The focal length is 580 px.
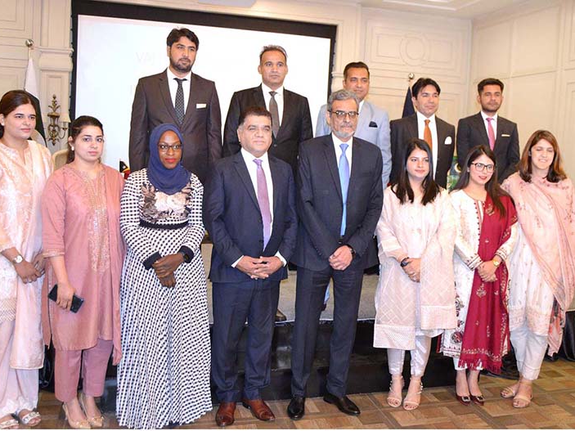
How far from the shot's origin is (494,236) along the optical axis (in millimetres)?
3480

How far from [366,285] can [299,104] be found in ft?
6.63

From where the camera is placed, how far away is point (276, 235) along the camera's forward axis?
307 cm

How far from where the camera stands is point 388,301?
11.2ft

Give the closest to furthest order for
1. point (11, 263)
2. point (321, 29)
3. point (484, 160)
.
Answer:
point (11, 263) → point (484, 160) → point (321, 29)

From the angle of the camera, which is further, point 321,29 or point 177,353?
point 321,29

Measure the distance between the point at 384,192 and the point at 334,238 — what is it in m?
0.51

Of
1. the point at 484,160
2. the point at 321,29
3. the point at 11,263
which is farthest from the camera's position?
the point at 321,29

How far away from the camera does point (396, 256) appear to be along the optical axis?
3.31 m

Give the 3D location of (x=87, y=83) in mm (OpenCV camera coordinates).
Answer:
(-2178, -1446, 6331)

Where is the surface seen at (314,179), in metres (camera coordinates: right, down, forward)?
(0.15, -0.20, 3.15)

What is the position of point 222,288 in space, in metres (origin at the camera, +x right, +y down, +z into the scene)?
(-0.34, 0.38, 3.04)

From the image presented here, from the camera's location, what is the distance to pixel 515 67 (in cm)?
650

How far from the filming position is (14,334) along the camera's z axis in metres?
2.90

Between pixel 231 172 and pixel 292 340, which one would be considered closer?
pixel 231 172

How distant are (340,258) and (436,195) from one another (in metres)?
0.75

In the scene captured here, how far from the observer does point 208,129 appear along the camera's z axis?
3413mm

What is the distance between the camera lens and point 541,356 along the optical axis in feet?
11.9

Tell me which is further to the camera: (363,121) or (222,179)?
(363,121)

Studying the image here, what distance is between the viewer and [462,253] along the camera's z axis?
3.44m

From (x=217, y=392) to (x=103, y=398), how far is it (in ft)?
2.18

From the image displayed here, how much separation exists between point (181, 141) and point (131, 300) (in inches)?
32.9

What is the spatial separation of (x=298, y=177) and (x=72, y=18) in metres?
4.27
